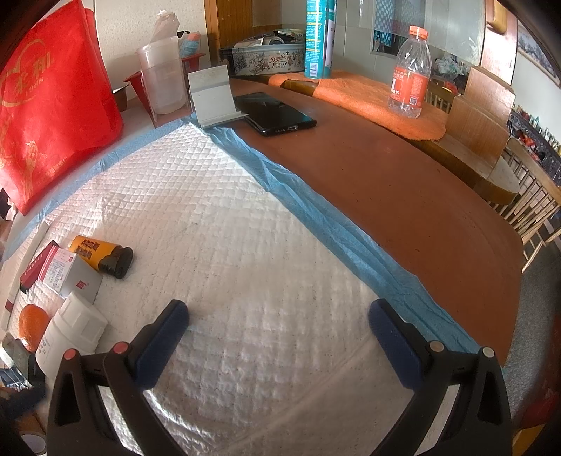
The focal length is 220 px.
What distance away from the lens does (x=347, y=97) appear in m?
0.30

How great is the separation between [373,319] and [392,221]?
0.08 metres

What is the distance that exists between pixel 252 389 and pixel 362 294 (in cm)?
7.7

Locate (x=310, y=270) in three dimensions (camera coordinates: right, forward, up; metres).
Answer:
(0.018, 0.122, -0.020)

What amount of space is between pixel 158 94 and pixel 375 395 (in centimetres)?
43.9

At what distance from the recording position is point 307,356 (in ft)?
0.31

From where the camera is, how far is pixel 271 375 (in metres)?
0.09

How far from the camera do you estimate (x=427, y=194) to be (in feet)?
0.54

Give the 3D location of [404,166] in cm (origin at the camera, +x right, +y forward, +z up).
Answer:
(13.1, 18.8, 7.1)

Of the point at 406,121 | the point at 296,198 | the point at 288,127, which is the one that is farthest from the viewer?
the point at 406,121

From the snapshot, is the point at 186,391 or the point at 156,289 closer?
the point at 186,391

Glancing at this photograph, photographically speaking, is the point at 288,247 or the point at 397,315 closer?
the point at 397,315

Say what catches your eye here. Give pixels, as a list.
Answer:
- white bottle (72, 335)

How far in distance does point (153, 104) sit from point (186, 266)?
1.069ft

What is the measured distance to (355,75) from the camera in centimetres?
43.5

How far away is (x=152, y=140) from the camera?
0.767 feet

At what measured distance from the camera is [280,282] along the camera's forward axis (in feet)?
0.39

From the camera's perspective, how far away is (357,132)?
0.23 meters
